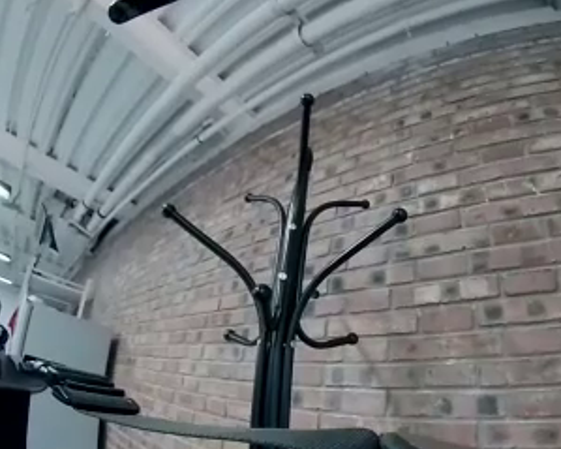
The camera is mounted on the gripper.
Q: Estimate the true distance between the spot at (303, 160) and the spot at (171, 108). (in centimetres) Round it. Answer in JSON.
A: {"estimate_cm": 168}
Q: Using depth, how far is the spot at (272, 329) from the spot at (293, 254) (centimetres)? Round it. Answer in JSON.
A: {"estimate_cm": 13}
Q: how far away is the spot at (304, 117) from the camera in this shot
(in centimetres) Round it. Answer in JSON.
A: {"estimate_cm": 46}
Q: What distance is the spot at (293, 254) from the camera at (centimetres)? Round it. Answer in JSON.
A: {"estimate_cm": 46}
Q: camera to the spot at (171, 108) distance pls
(in centimetres) Round it. Answer in JSON.
A: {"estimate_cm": 188}
Q: In the actual world, the spot at (158, 393) is how far from the spot at (500, 303) (centimetres)? Round it. Answer in JSON.
A: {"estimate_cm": 130}
Q: The spot at (272, 329) further away than the spot at (303, 160)? Answer in JSON.
A: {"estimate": false}
